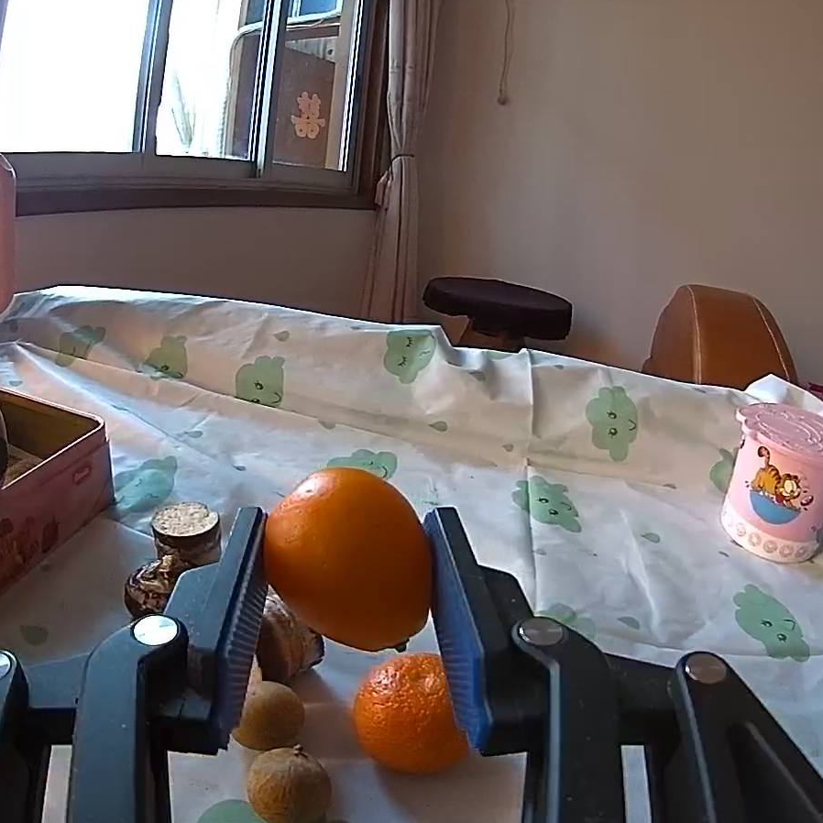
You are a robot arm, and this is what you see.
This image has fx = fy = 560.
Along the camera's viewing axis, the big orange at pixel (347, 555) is 10.1cm out.
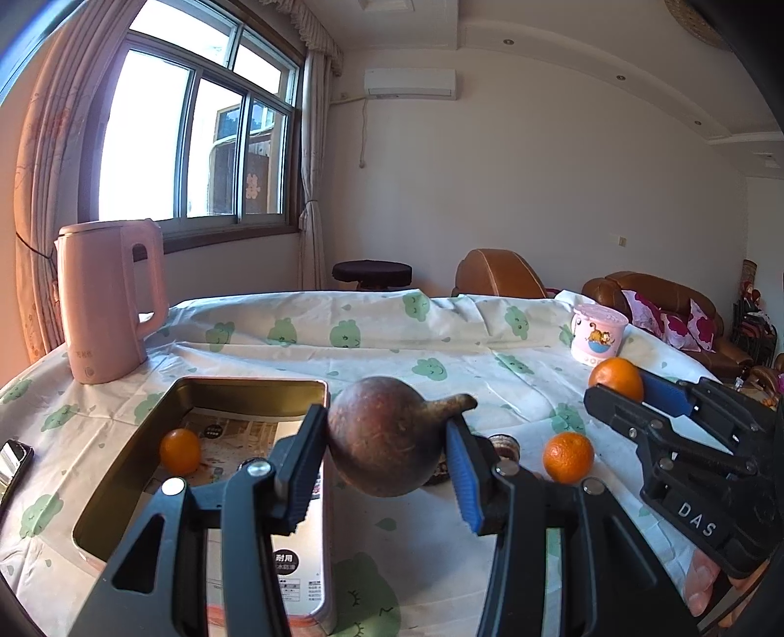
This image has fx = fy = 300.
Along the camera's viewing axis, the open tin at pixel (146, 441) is 16.7cm out.
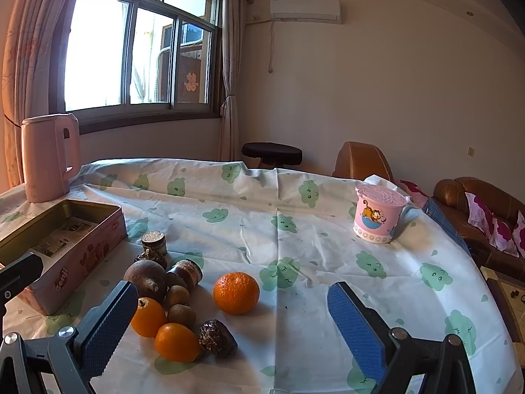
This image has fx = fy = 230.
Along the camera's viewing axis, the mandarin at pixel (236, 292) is 21.0cm out.
